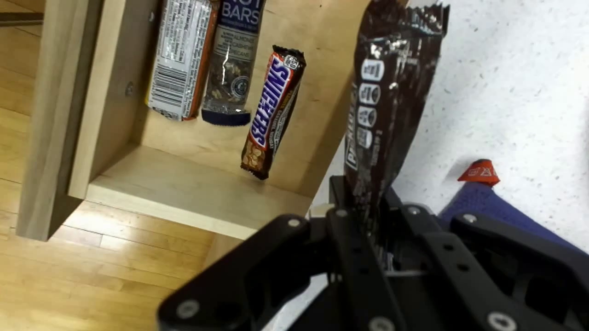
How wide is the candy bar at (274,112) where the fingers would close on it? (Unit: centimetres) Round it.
roughly 3 centimetres

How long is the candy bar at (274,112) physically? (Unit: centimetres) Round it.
roughly 12 centimetres

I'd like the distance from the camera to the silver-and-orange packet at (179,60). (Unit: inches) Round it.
roughly 11 inches

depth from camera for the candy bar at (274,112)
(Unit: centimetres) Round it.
roughly 29 centimetres

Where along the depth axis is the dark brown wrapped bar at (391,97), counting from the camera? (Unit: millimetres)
roughly 113 millimetres

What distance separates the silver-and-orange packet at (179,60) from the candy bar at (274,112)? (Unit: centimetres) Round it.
roughly 9 centimetres

